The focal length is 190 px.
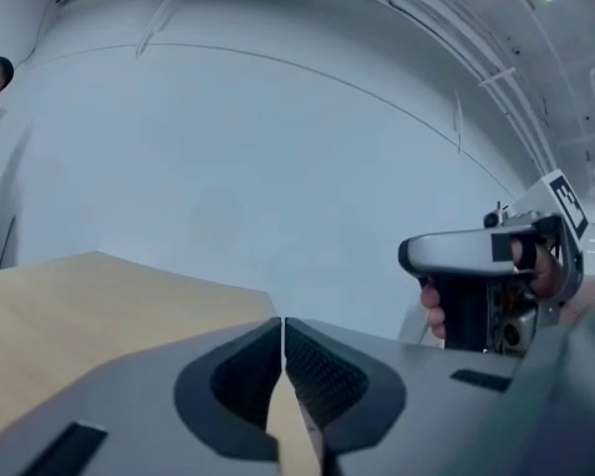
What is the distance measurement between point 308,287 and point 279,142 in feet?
2.58

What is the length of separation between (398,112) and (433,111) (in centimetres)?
42.7

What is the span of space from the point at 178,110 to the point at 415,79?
1731mm

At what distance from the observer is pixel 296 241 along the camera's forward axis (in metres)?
0.97

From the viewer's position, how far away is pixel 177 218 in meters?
0.82

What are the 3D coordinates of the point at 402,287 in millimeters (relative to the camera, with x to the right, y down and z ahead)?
(706, 334, 1181)

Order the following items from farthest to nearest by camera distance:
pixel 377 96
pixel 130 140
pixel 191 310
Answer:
pixel 377 96 → pixel 130 140 → pixel 191 310

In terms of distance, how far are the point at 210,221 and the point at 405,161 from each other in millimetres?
1235

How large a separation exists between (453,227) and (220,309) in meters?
1.67

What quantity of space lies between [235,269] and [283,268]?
243 millimetres

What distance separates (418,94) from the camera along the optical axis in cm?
110.7

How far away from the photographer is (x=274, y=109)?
2.880 ft

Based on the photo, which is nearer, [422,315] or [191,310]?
[191,310]

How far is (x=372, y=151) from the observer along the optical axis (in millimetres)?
1036

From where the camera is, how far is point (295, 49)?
0.86 meters

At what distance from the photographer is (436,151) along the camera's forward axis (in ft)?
3.84

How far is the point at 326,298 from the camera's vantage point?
105.0 centimetres

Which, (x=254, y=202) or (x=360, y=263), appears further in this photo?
(x=360, y=263)

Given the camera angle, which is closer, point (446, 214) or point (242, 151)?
point (242, 151)

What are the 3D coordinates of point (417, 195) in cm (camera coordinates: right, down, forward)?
(81.2, -27.7, 114.7)

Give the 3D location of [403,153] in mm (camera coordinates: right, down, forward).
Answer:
(711, -540, 1095)

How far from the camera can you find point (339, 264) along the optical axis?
104.7cm

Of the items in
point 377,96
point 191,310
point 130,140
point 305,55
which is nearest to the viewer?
point 191,310
